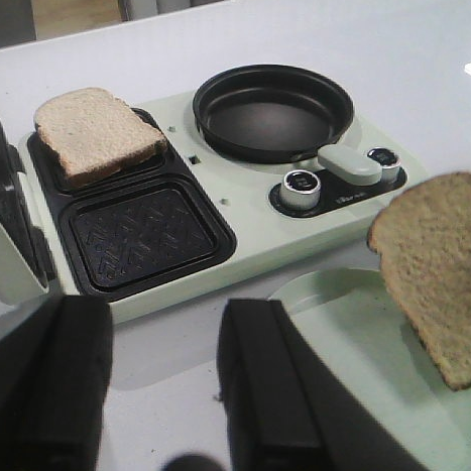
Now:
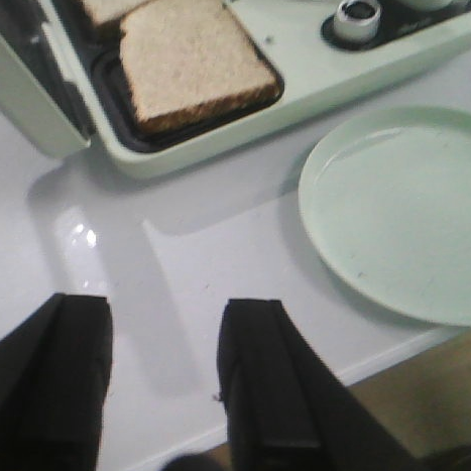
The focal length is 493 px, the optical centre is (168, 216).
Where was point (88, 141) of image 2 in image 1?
[46, 287]
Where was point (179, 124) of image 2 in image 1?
[134, 275]
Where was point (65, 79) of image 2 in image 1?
[32, 225]
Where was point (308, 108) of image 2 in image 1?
[258, 265]
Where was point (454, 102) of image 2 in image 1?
hidden
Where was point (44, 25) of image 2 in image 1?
[19, 174]
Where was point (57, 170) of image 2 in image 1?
[11, 314]
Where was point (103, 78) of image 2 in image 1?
[69, 225]
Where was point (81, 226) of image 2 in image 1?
hidden
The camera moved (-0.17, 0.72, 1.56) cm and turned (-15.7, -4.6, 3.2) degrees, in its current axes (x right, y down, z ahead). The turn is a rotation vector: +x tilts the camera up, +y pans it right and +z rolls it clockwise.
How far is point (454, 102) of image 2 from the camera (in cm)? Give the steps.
Same point in image 1: hidden, so can't triangulate
Depth: about 41.8 cm
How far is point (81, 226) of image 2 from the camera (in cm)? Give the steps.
Same point in image 1: hidden, so can't triangulate
Depth: about 40.8 cm
